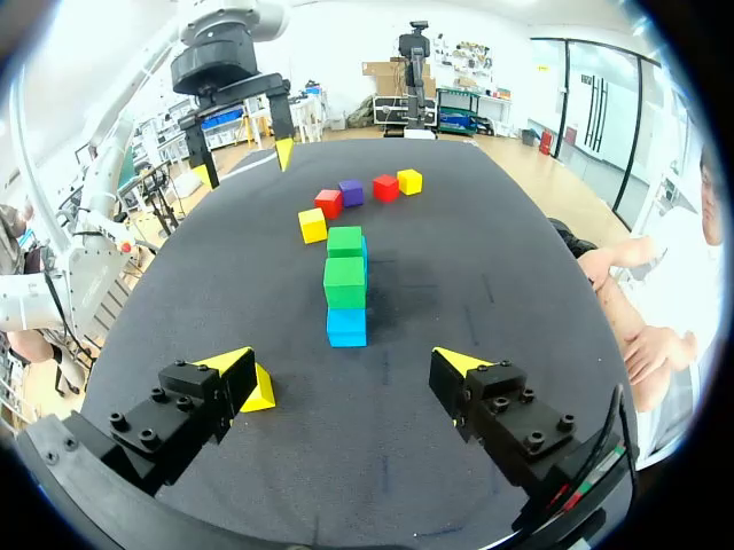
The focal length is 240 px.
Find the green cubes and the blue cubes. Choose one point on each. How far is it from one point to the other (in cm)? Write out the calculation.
Green cubes: pixel (345, 281), depth ≈ 17.6 cm
Blue cubes: pixel (346, 327), depth ≈ 18.4 cm
Offset across the image ≈ 3.6 cm
Depth offset = 18.4 − 17.6 = 0.8 cm
Distance = √(offset across the image² + depth offset²) = √(3.6² + 0.8²) = 3.7 cm
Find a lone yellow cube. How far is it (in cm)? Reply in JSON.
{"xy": [260, 395], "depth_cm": 14.5}
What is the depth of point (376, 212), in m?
0.342
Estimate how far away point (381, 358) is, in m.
0.191
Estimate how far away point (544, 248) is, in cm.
26.4
